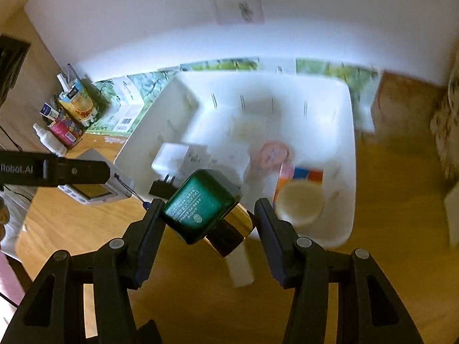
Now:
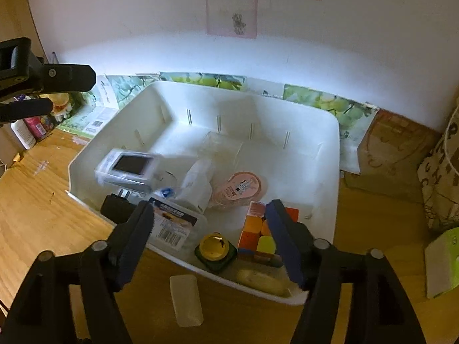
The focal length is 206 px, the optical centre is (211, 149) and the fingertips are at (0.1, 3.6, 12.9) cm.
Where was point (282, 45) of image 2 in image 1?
[288, 25]
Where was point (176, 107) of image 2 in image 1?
[201, 93]
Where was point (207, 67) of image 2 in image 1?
[224, 53]
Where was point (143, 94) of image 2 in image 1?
[169, 88]
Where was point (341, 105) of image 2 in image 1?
[349, 71]
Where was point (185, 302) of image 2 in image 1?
[237, 265]
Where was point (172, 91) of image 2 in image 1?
[195, 81]
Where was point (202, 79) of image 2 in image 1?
[220, 64]
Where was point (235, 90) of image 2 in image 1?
[252, 71]
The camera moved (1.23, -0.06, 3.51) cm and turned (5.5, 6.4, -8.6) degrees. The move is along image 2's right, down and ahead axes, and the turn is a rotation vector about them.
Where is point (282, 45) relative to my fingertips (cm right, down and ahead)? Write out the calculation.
In image 1: (288, 25)
Lens distortion: too large to triangulate
Depth by eye ≈ 23.6 cm
Right of the camera ≈ 9.5 cm
Down from the camera ≈ -13.8 cm
From the fingertips = (right, down, depth) - fingertips = (9.5, -13.8, 23.6) - (0.1, 3.6, 12.9) = (9.4, -17.4, 10.7) cm
Between the fingers? no
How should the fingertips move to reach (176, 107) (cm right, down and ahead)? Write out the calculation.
In image 1: (201, 93)
Lens distortion: small
Corrected for the turn = (201, 93) rotated by (-5.5, -6.4, 8.6) degrees = (185, 111)
Shift in x = 185 - 176 = 9 px, too small to triangulate
Depth by eye ≈ 36.5 cm
Right of the camera ≈ -6.2 cm
Down from the camera ≈ -7.7 cm
From the fingertips = (right, down, depth) - fingertips = (-6.2, -7.7, 36.5) - (0.1, 3.6, 12.9) = (-6.3, -11.3, 23.6) cm
Between the fingers? no
